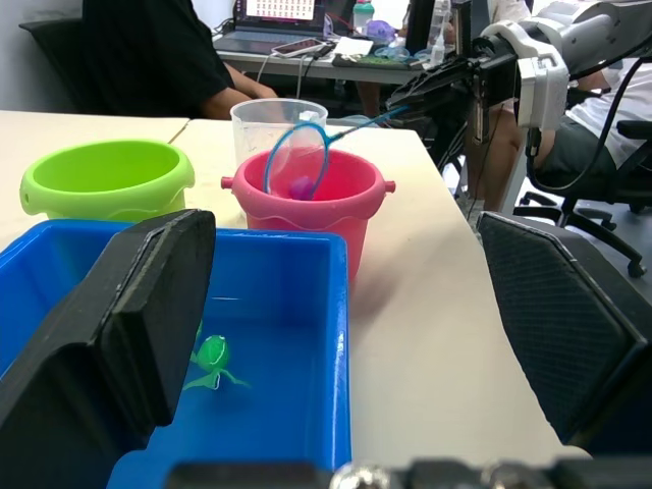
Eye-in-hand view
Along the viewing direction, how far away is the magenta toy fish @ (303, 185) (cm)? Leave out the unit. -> 32.7
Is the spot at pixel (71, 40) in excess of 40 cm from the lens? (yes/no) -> yes
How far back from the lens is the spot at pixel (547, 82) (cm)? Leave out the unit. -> 26.5
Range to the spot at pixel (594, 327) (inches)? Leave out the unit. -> 2.4
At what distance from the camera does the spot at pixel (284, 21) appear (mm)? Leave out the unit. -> 1298
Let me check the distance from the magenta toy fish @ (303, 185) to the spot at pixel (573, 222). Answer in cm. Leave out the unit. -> 151.5
